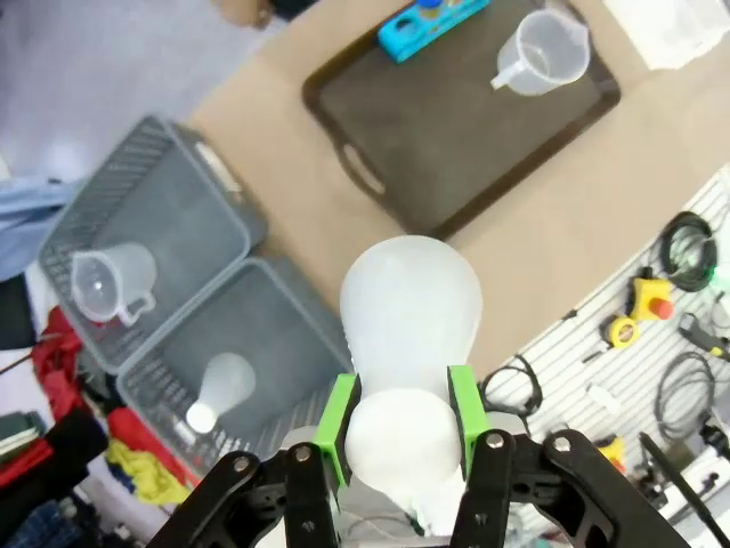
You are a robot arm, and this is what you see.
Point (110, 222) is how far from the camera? 58.2 cm
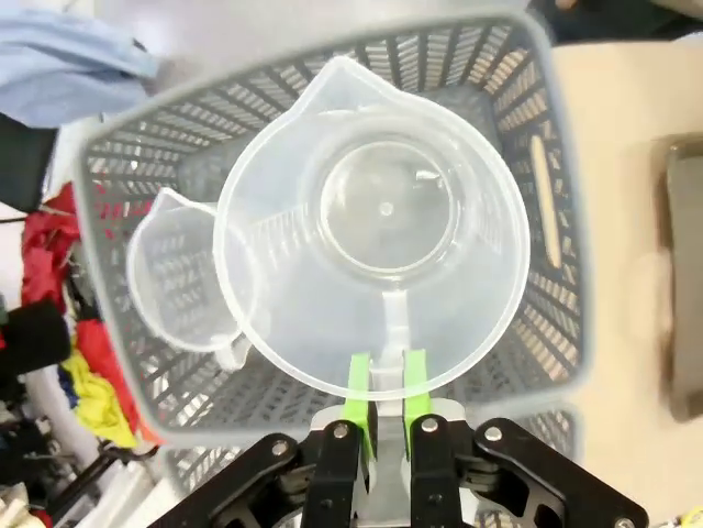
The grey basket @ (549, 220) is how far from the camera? 23.0 cm
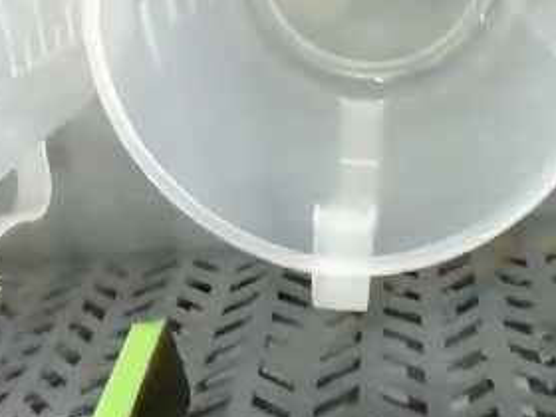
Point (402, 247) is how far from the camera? 14.1 cm
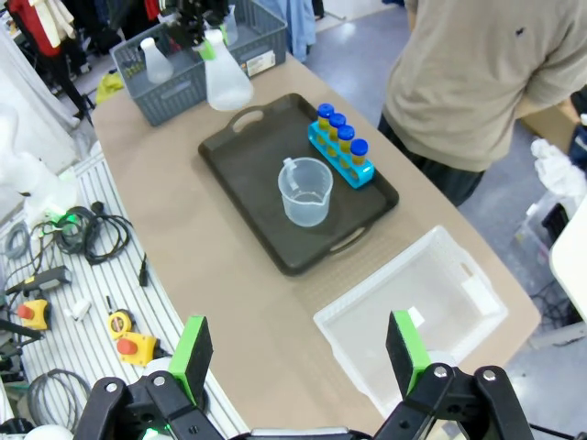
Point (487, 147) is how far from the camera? 66.7 cm
